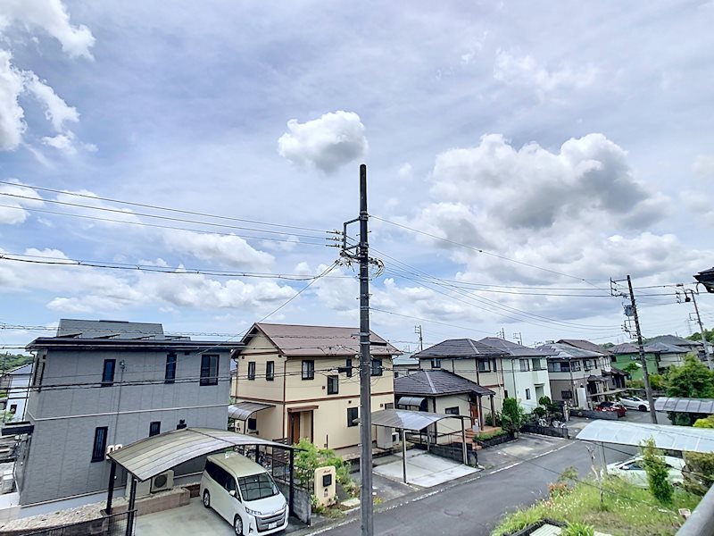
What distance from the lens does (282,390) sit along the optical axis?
20.6 meters

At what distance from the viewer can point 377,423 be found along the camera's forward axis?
19.6m

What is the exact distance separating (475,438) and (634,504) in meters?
13.3

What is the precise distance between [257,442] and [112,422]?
6.27m

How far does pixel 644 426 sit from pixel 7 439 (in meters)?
33.4

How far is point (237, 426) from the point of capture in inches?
933

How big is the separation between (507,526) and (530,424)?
768 inches

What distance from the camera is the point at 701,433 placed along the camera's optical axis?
1234 centimetres

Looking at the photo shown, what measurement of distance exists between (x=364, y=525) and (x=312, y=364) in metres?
13.5

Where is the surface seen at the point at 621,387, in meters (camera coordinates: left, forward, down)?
(-30.83, 45.19, 13.88)

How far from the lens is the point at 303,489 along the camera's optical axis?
45.1 ft

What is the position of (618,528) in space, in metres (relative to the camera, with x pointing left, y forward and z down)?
(-6.56, 9.71, 6.51)

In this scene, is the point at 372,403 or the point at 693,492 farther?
the point at 372,403

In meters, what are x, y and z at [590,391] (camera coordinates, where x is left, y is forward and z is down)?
(-23.73, 39.44, 12.57)

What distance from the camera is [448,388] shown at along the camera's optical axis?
2492 cm

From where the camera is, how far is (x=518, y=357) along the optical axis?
1236 inches

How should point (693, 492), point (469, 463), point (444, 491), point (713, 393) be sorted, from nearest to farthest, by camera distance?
point (693, 492)
point (444, 491)
point (469, 463)
point (713, 393)

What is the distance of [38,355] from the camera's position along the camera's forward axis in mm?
15656

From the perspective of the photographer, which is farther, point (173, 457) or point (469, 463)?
point (469, 463)

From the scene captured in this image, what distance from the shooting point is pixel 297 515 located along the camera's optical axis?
45.0 feet

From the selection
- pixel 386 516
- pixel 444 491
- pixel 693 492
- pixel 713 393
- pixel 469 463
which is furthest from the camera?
pixel 713 393

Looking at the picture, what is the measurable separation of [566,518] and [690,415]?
18082 mm

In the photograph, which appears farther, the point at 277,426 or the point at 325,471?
the point at 277,426
